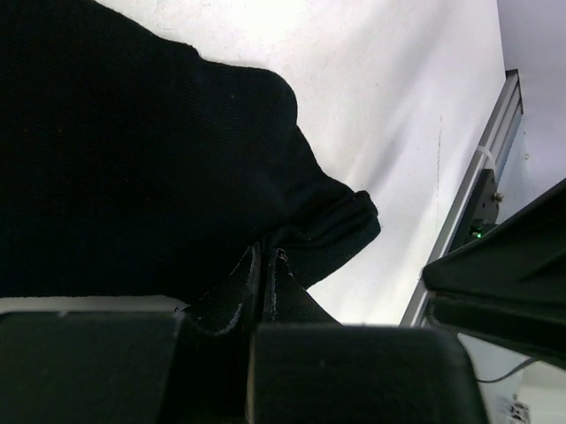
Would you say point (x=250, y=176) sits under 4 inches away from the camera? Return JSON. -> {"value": false}
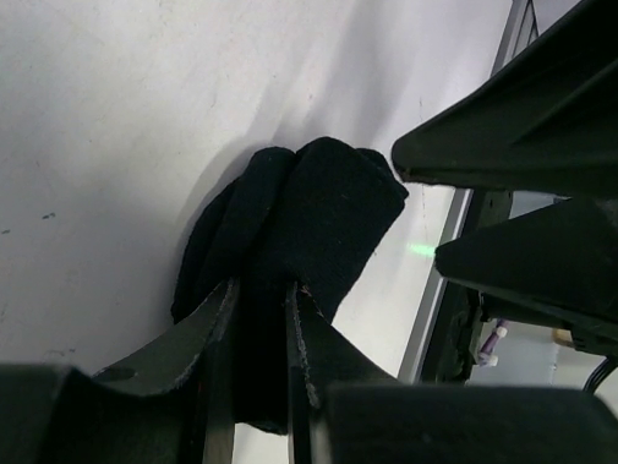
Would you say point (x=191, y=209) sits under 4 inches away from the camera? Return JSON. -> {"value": false}
